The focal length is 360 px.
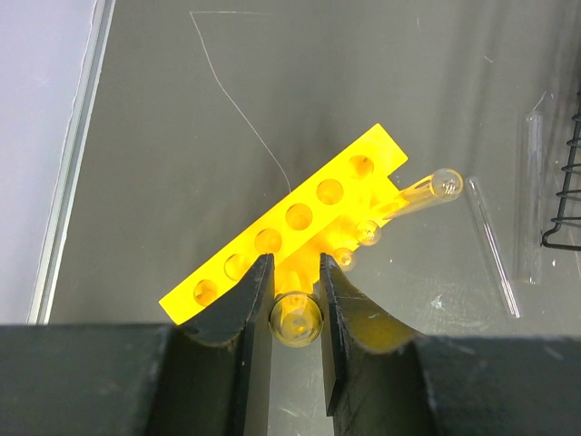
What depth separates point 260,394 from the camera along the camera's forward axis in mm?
104

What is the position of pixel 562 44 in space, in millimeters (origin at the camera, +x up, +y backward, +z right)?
(190, -382, 290)

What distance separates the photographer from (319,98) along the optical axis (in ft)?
1.261

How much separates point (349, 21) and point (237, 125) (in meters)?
0.171

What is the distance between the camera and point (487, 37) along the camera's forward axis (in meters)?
0.384

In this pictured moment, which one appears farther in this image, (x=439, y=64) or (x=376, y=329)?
(x=439, y=64)

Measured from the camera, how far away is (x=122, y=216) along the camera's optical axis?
381mm

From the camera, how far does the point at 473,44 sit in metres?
0.384

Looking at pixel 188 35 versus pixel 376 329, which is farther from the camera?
pixel 188 35

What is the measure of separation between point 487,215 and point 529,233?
0.156 feet

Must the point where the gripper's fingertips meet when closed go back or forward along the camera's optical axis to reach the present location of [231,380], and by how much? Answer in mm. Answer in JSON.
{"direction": "back", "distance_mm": 86}

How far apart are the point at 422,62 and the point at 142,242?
1.180 feet

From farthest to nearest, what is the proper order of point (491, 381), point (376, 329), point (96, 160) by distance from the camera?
point (96, 160), point (376, 329), point (491, 381)

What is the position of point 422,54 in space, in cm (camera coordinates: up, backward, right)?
(18.0, -38.5, 13.9)

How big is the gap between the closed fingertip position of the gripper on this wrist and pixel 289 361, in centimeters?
24.9

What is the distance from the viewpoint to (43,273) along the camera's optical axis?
390 mm

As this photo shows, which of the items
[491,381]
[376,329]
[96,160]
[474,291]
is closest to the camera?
[491,381]

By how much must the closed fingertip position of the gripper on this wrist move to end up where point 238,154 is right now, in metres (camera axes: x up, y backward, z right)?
(0.088, -0.233, -0.062)

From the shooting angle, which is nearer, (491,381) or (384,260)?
(491,381)

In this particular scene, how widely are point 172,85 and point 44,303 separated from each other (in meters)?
0.275

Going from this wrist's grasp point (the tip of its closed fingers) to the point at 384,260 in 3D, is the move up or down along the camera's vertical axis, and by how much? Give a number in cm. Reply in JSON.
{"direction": "down", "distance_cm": 2.4}

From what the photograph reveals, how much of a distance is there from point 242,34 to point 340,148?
0.170 metres

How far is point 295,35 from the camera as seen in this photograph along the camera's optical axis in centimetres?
39.1

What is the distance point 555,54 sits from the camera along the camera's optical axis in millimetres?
381

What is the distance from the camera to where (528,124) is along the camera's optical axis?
14.77 inches

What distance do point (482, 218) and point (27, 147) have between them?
48.9 centimetres

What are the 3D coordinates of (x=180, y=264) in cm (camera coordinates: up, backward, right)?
(-4.9, -37.5, -12.2)
